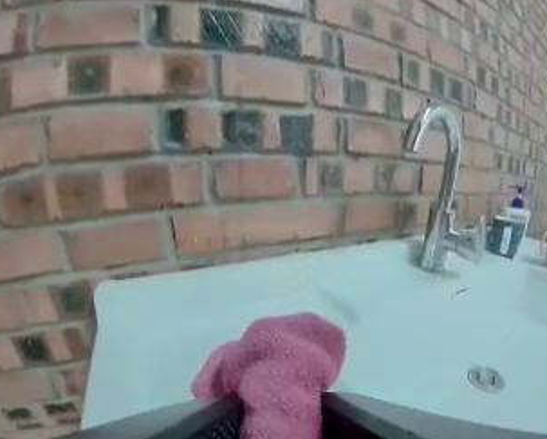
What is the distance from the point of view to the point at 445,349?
26.3cm

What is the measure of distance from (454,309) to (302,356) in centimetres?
35.0

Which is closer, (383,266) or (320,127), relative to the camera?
(320,127)

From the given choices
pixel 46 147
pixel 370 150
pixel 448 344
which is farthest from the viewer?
pixel 370 150

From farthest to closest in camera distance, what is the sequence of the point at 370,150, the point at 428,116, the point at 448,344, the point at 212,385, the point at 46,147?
the point at 370,150
the point at 428,116
the point at 448,344
the point at 46,147
the point at 212,385

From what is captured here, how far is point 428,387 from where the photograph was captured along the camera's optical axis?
0.214 metres

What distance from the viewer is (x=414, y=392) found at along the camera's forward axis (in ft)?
0.683

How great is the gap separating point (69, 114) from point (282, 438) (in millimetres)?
333

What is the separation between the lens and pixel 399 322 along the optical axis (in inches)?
11.96

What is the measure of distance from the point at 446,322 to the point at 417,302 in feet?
0.158

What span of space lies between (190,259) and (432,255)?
0.389 meters

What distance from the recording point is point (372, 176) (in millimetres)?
423

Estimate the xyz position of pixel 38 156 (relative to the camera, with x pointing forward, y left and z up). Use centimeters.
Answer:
(23.7, 24.4, 7.6)

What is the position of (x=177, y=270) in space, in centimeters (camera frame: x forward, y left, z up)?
(32.4, 11.9, -6.1)

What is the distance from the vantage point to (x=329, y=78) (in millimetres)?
361

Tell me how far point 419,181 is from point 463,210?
0.189 m

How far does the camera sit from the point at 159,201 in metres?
0.302

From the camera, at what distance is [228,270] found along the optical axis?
345mm

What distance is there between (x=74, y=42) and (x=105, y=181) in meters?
0.155

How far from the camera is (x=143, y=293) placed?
28.8 cm

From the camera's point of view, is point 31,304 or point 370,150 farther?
point 370,150

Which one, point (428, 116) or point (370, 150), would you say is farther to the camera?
point (370, 150)

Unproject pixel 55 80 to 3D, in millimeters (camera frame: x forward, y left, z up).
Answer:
(231, 222, 153)
